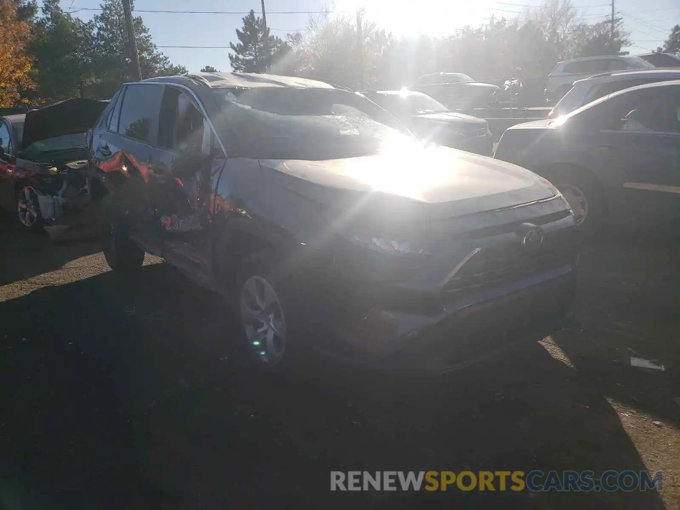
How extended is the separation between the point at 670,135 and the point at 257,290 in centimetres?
448

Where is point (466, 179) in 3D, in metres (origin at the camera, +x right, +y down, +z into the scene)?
(0.78, -0.46, 3.54)

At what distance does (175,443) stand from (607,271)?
4.25 metres

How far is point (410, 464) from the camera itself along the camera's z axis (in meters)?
2.84

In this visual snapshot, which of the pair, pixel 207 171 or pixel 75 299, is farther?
pixel 75 299

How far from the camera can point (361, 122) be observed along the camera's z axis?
471 cm

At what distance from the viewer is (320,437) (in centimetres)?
308

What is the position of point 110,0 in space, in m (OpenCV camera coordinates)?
(-28.65, -31.78, 71.75)

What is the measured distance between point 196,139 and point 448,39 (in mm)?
73128

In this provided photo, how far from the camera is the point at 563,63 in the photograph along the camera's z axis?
23.3m

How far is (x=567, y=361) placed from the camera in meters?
3.79

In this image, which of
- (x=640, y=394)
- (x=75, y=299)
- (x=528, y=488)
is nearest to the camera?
(x=528, y=488)

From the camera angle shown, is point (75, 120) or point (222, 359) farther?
point (75, 120)

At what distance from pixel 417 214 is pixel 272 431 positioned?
1.42m

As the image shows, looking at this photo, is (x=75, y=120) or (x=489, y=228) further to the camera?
(x=75, y=120)

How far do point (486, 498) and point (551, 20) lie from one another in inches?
3057

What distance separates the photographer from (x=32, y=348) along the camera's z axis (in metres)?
4.42

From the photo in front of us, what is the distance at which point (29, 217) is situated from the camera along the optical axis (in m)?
8.14

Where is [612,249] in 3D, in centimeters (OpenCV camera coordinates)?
(291, -6, 615)

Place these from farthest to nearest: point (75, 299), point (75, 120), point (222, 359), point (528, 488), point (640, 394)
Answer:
point (75, 120)
point (75, 299)
point (222, 359)
point (640, 394)
point (528, 488)

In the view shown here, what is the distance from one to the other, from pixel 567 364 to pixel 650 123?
3.32 metres

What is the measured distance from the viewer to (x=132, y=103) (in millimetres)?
5336

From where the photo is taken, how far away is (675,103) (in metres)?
5.69
